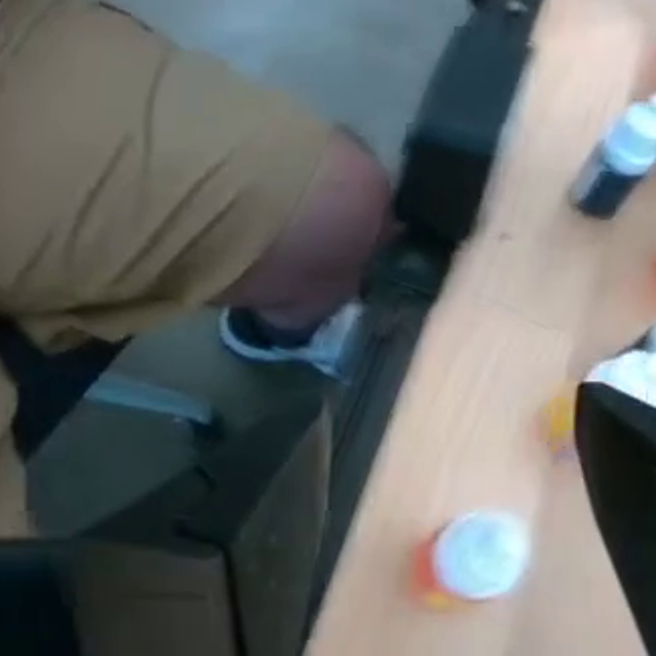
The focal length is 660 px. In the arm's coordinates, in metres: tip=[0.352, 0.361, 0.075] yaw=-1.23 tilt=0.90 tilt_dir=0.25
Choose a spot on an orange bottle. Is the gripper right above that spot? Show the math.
Orange bottle: pixel (475, 556)
Spot straight below the gripper: (401, 507)
Offset right in the picture ≈ 0.011 m
Offset up in the picture ≈ -0.018 m
Picture right, in the arm's axes = (cos(yaw), sin(yaw)) = (cos(-1.23), sin(-1.23)) = (0.334, -0.942)
Picture up, in the arm's axes = (-sin(yaw), cos(yaw)) = (0.942, 0.334)
Move = offset right × picture right + offset up × picture up = 0.011 × (0.334, -0.942) + (-0.018) × (0.942, 0.334) = (-0.013, -0.016) m
Target = tip + move = (0.352, 0.361) + (-0.013, -0.016) = (0.339, 0.345) m
Length of the move = √((-0.013)² + (-0.016)²) = 0.021 m
Lined up (within 0.02 m)? 0.021 ≥ 0.02, so no
